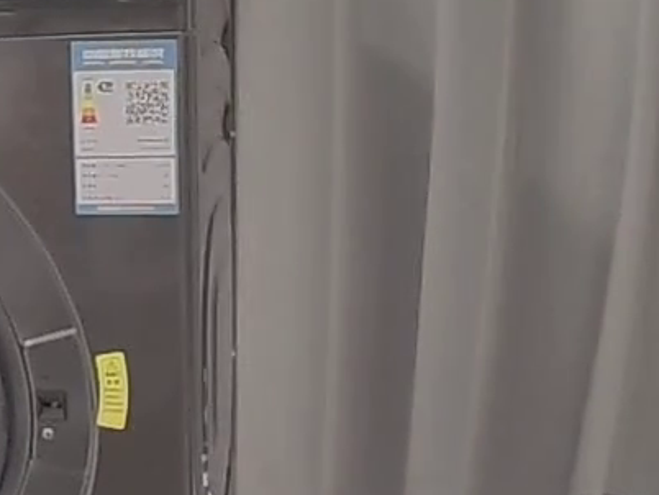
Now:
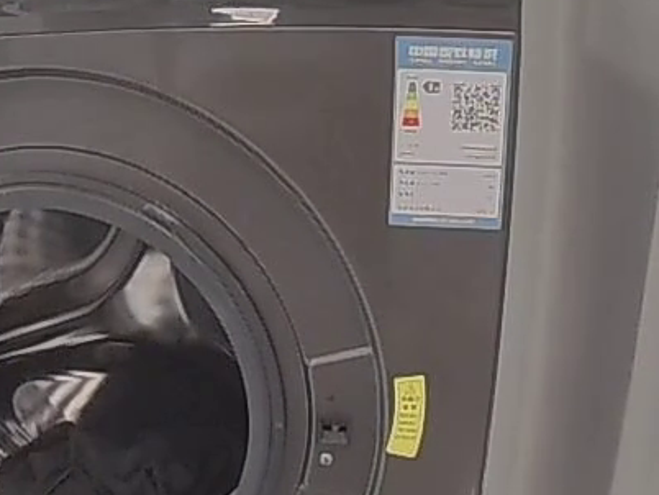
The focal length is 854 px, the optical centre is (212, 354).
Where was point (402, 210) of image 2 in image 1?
[88, 201]
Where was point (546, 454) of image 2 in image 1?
[349, 434]
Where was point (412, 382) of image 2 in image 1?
[112, 359]
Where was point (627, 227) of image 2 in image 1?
[406, 211]
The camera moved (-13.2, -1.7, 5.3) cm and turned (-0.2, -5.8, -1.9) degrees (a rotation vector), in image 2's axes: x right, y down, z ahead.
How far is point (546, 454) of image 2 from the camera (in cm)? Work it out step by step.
Same point in image 1: (349, 434)
Lens distortion: too large to triangulate
Depth ≈ 101.4 cm
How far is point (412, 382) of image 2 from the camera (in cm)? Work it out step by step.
Same point in image 1: (112, 359)
Lens distortion: small
With the camera's turn undone = (112, 359) rotated by (0.2, 5.8, 1.9) degrees = (199, 354)
Parallax in x = 199 - 412 = -213 px
Pixels from centre = 199 - 212 = -13 px
Depth = (focal length · move right - pixels from centre · move ahead) / parallax = (854 · (-13.2) - (-13) · 5.3) / (-213) = (-11272.8 - (-68.9)) / (-213) = -11203.9 / (-213) = 52.6 cm
